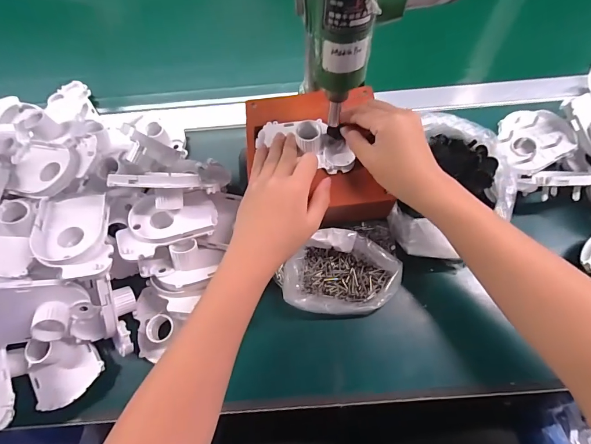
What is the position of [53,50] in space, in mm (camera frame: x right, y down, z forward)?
(-882, -626, 1278)

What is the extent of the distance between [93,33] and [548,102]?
1598 mm

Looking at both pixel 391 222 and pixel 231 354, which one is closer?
pixel 231 354

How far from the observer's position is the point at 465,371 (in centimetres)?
35.0

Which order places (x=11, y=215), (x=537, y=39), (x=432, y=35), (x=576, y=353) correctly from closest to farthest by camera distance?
(x=576, y=353)
(x=11, y=215)
(x=537, y=39)
(x=432, y=35)

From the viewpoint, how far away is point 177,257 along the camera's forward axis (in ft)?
1.16

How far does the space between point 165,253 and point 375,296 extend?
22.3cm

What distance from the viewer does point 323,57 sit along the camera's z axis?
25.8cm

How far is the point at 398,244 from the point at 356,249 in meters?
0.05

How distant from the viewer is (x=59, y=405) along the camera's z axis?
0.34 m

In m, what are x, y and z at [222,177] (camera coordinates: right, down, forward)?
(-0.090, -0.055, 0.432)

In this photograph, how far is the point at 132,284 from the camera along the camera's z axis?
372 millimetres

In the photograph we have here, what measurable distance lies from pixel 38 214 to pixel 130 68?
1.47m

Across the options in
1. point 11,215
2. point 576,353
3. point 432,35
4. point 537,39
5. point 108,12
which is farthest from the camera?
point 108,12

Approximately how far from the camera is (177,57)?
1666 millimetres

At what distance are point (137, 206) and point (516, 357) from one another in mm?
415

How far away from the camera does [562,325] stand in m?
0.28

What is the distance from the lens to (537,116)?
0.42 m

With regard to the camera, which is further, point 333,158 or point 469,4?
point 469,4

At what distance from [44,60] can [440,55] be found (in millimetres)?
1357

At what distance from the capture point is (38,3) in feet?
3.91

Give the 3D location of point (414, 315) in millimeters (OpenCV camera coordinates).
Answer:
(125, 98, 370)

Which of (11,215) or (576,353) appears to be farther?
(11,215)
